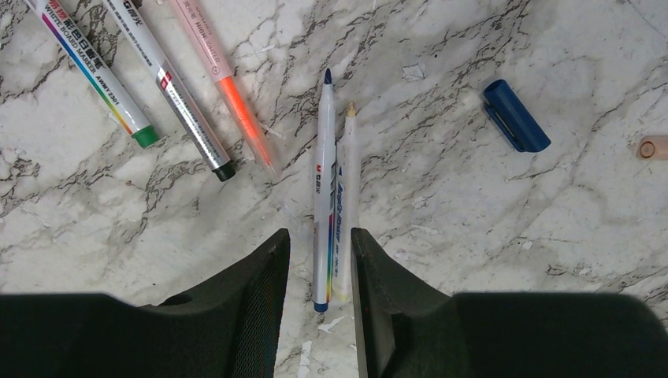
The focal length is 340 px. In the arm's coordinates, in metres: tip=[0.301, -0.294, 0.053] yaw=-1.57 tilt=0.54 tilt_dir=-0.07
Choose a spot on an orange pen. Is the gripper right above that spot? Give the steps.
Orange pen: pixel (265, 155)
Going straight down, the gripper lands at: (320, 209)
Error right in the image ≈ -0.027 m
Error up in the image ≈ 0.028 m
Image right, in the arm's axes = (cos(yaw), sin(yaw)) = (cos(-1.57), sin(-1.57)) = (0.001, -1.000)
Image up, in the arm's axes = (-sin(yaw), cos(yaw)) = (1.000, 0.001)
Move = error right × image right + error up × image up = -0.027 × (0.001, -1.000) + 0.028 × (1.000, 0.001) = (0.028, 0.027) m
Goal = tip + move = (0.301, -0.294) + (0.028, 0.027) = (0.329, -0.267) m
Length of the move = √(0.028² + 0.027²) = 0.039 m
Lined up (within 0.02 m)? 0.039 ≥ 0.02, so no
